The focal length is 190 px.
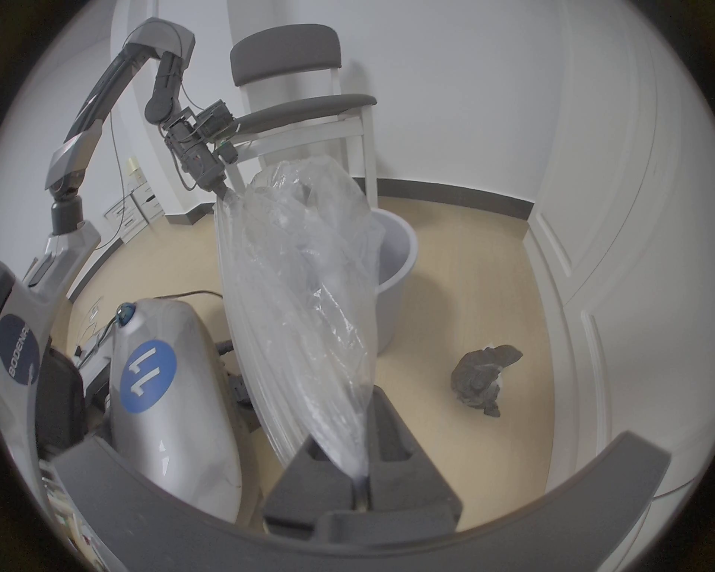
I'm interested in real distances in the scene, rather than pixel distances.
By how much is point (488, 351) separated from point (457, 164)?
0.78 meters

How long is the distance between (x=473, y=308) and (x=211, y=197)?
1.51 meters

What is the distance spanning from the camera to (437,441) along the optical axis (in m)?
0.27

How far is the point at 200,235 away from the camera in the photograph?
3.052ft

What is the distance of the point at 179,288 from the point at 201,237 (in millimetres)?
421

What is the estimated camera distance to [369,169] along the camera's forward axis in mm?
454

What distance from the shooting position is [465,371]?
227 mm

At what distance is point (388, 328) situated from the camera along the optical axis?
13.01 inches

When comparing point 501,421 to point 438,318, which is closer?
point 501,421

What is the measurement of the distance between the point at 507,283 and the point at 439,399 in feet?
1.31

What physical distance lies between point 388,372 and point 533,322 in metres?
0.41

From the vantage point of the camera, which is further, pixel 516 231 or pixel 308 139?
pixel 516 231

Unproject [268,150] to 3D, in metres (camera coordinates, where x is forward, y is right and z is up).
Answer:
(0.351, -0.200, 0.307)

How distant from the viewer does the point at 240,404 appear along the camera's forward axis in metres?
0.24

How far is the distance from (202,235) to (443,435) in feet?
4.50

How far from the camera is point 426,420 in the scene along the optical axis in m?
0.30

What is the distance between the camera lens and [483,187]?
694 millimetres

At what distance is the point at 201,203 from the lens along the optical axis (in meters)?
1.07

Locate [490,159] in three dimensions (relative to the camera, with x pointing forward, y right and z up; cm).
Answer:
(59.5, 54.0, 52.0)

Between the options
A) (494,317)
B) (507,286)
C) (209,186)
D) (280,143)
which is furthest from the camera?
(507,286)

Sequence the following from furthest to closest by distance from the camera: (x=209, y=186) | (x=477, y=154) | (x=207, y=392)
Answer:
(x=477, y=154), (x=209, y=186), (x=207, y=392)

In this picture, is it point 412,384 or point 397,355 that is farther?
point 397,355

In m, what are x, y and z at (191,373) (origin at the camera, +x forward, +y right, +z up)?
(0.159, -0.182, -0.095)
